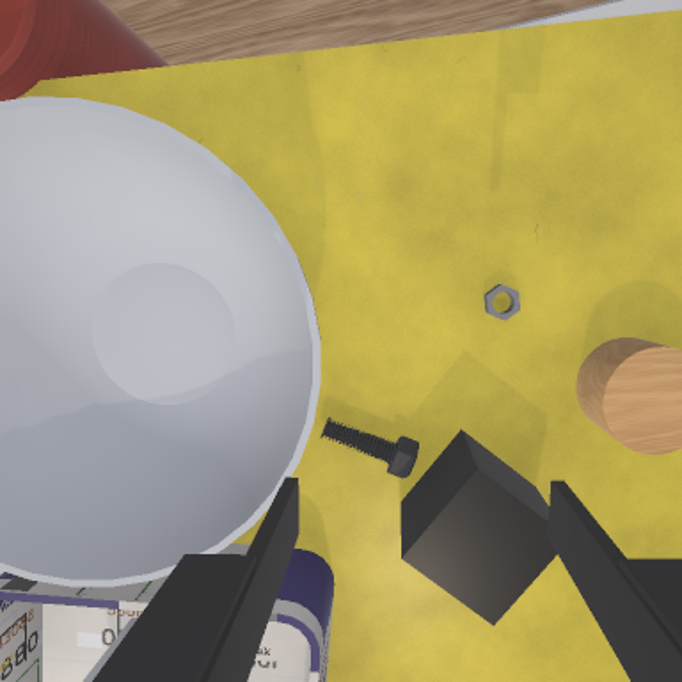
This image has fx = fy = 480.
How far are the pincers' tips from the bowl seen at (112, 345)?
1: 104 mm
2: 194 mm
2

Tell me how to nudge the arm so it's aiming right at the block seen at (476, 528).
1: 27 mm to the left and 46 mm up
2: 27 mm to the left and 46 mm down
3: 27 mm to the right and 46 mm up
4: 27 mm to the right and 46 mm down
4

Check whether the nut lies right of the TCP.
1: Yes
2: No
1

